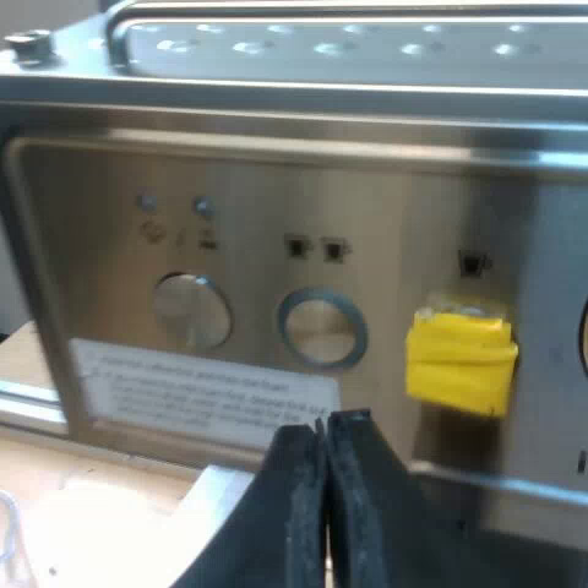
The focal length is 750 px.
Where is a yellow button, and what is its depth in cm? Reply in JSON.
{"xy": [459, 358], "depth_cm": 14.7}
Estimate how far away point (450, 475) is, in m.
0.170
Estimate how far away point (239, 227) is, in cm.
15.3
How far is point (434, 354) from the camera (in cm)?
14.9
